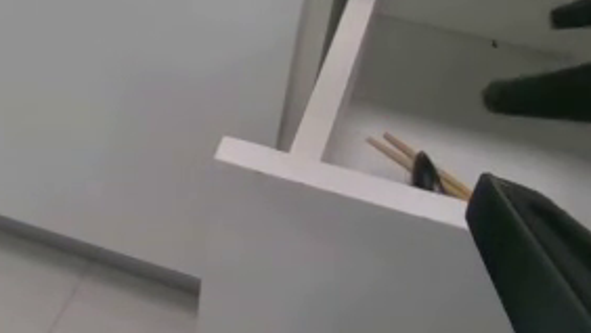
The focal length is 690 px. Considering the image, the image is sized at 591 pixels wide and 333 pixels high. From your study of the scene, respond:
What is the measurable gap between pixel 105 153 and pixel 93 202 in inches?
3.33

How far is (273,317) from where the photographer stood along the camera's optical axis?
1.308 feet

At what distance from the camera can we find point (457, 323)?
14.39 inches

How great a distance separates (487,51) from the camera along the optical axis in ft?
2.39

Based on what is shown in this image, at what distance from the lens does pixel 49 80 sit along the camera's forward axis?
654mm

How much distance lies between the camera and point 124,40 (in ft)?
1.98

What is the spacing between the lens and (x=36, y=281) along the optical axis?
2.836 feet

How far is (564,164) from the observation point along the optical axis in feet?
2.05

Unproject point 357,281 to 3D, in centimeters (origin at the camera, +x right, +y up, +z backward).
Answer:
(3.0, -5.9, -35.9)

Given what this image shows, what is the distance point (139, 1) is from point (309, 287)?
1.051 feet

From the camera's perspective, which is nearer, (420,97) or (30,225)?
(420,97)

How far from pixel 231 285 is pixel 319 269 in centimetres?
5.8

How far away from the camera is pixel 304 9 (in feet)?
1.81

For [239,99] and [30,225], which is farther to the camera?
[30,225]

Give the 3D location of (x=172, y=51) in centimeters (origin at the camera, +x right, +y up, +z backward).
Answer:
(-10.9, 10.1, -60.2)

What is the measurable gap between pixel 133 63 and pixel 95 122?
9.2 centimetres

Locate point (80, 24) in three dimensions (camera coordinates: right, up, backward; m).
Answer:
(-0.193, 0.128, -0.601)

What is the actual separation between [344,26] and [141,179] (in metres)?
0.31

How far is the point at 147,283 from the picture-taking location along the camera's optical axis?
0.89 meters

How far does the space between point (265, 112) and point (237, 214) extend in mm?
292
